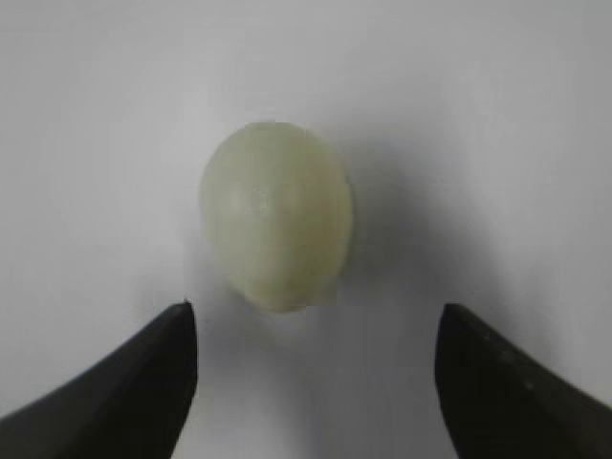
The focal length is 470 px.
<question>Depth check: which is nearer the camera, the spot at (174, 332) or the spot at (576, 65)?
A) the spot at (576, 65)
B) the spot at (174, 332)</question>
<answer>B) the spot at (174, 332)</answer>
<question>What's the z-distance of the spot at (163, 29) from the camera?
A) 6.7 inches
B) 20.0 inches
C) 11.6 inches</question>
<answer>A) 6.7 inches</answer>
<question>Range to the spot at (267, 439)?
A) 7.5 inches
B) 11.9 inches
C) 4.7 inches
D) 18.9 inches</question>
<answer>A) 7.5 inches</answer>
